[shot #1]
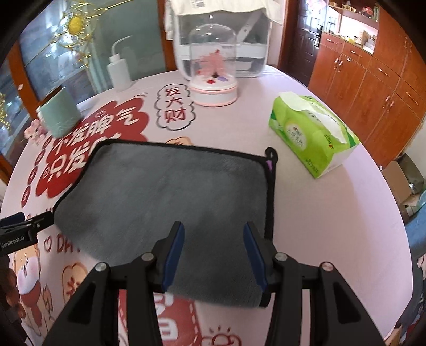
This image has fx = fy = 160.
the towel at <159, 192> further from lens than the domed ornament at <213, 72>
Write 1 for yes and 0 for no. 0
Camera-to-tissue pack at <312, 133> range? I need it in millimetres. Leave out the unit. 185
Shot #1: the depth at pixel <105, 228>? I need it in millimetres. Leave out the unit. 160
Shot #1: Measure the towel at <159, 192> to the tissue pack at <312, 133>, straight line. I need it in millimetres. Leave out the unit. 215
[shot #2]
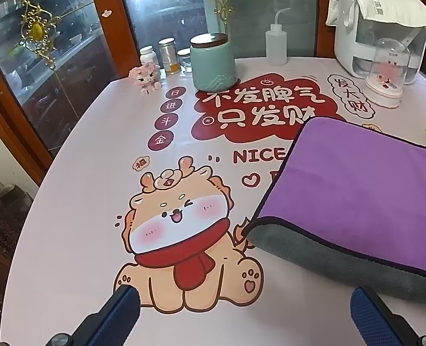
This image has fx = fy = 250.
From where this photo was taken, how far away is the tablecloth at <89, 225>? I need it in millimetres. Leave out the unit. 401
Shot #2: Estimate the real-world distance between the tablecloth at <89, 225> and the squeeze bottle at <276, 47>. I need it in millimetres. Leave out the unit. 659
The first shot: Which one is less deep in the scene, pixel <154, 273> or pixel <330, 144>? pixel <154, 273>
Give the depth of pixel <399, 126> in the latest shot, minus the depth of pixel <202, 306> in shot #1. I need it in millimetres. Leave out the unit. 323
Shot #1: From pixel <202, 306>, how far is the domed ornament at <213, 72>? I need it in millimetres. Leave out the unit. 376
